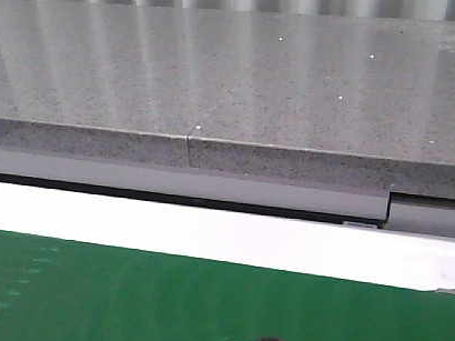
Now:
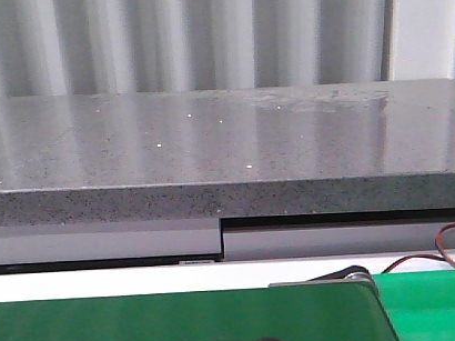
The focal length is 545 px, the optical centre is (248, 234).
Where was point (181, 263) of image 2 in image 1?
[345, 224]
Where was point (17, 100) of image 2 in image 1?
[204, 14]
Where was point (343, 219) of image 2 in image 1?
out of view
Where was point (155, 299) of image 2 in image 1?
[330, 282]
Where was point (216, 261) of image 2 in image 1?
[379, 227]
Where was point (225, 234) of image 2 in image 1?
[393, 205]
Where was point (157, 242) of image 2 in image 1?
[326, 201]
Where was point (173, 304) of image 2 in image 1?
[346, 292]
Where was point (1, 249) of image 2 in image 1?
[191, 185]
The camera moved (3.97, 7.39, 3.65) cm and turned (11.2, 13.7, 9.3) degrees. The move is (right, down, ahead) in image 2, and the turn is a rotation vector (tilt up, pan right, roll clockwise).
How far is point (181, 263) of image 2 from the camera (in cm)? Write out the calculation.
Match in image 1: (345, 224)
Lens distortion: small
Corrected for the turn = (345, 224) rotated by (-11.2, -13.7, -9.3) degrees = (220, 326)
Shift in y = 326 - 263 = 63 px
Pixels from centre = 326 - 234 = 92 px
Depth = (focal length * move down - pixels from centre * move ahead) / shift = (545 * 7.39 - 92 * 3.65) / 63 = (4027.55 - 335.8) / 63 = 3691.75 / 63 = 58.6 cm
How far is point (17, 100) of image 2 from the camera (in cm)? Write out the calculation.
Match in image 1: (204, 14)
Lens distortion: small
Corrected for the turn = (204, 14) rotated by (-11.2, -13.7, -9.3) degrees = (47, 142)
Shift in y = 142 - 100 = 42 px
Pixels from centre = 142 - 234 = -92 px
Depth = (focal length * move down - pixels from centre * move ahead) / shift = (545 * 7.39 - (-92) * 3.65) / 42 = (4027.55 - (-335.8)) / 42 = 4363.35 / 42 = 103.9 cm
